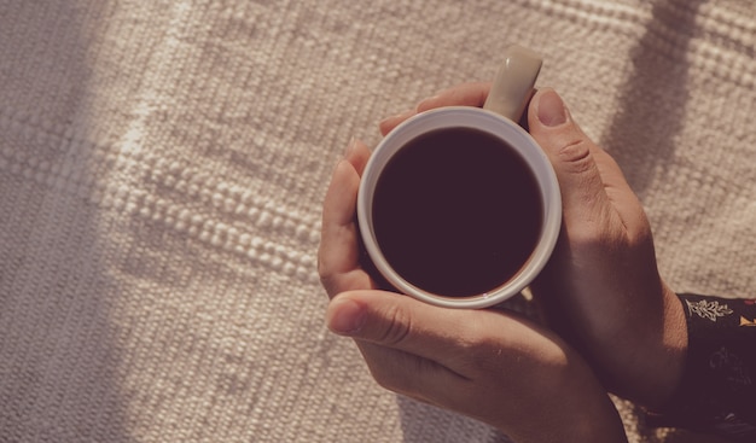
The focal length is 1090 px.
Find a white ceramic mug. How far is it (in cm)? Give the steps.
Pixel: (500, 128)
Opposite edges: (420, 299), (529, 51)
Span in the image = √((529 - 420)² + (299 - 51)²) = 271 px
Actual span ≈ 9.8 cm
Distance from the camera = focal length × actual span / span in the image = 1090 × 9.8 / 271 = 39.4 cm
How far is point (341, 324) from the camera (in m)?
0.391
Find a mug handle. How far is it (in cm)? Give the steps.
Pixel: (513, 82)
Opposite edges: (501, 115), (527, 48)
Span in the image = √((527 - 501)² + (115 - 48)²) = 72 px
Actual span ≈ 2.6 cm
Distance from the camera = focal length × actual span / span in the image = 1090 × 2.6 / 72 = 39.4 cm
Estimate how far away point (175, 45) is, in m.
0.482
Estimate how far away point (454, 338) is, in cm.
40.6
